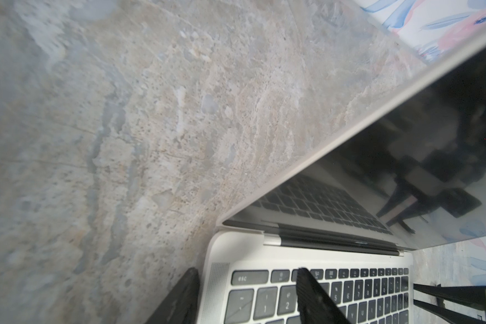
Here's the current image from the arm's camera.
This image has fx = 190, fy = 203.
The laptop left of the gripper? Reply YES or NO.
NO.
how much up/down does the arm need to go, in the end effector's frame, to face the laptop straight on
In the tool frame, the up-or-down offset from the tool line to the laptop is 4.5 centimetres up.
